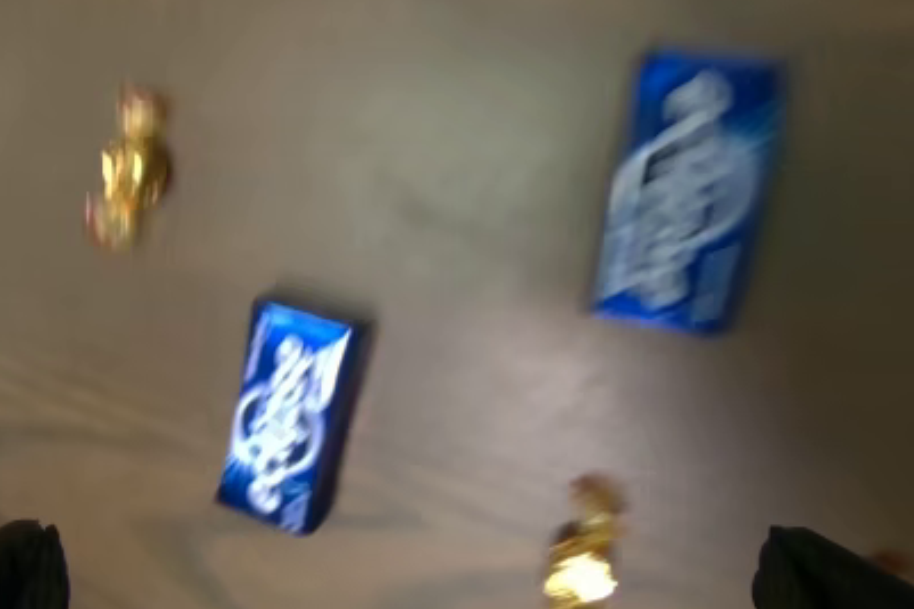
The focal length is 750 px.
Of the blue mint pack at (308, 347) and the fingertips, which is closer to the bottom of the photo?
the fingertips
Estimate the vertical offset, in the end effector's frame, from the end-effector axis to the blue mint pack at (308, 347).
5.8 centimeters down
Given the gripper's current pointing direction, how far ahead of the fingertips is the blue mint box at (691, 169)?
12.3 centimeters
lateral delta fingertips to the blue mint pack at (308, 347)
3.9 centimeters left
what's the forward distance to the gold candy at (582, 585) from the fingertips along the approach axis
10.0 centimeters
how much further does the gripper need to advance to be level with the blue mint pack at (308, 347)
13.7 centimeters
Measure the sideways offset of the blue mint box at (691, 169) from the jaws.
7.2 centimeters right
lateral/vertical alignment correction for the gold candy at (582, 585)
5.2 centimeters right, 12.6 centimeters down
